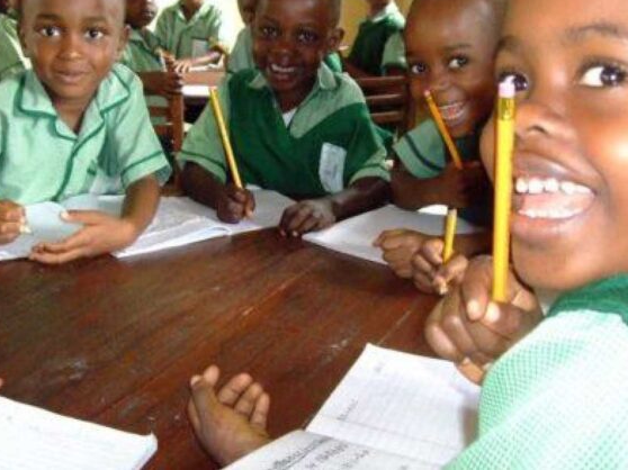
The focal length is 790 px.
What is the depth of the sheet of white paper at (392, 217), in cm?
125.9
